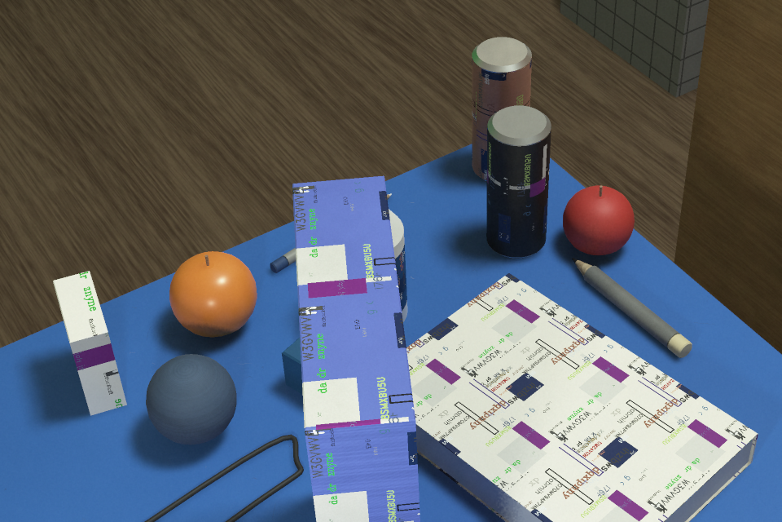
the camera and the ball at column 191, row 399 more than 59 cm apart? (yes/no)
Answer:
yes
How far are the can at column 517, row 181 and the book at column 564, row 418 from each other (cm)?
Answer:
21.9 cm
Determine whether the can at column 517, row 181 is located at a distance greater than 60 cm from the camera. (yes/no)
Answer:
yes
